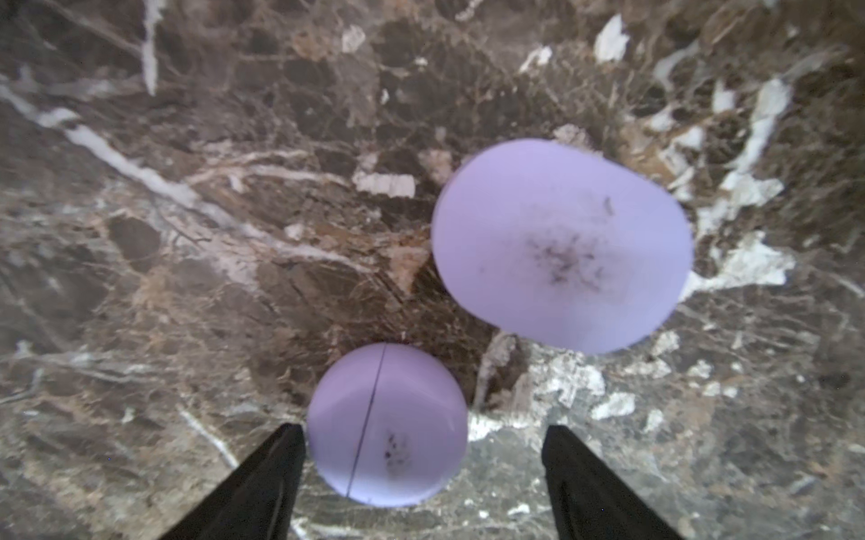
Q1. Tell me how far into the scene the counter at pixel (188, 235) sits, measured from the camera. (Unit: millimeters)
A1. Approximately 93 millimeters

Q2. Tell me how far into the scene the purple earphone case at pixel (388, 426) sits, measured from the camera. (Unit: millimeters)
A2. Approximately 85 millimeters

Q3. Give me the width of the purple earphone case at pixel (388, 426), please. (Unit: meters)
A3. Approximately 0.048 meters

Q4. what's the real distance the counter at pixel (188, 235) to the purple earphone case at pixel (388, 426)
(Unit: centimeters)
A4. Approximately 8.1 centimeters

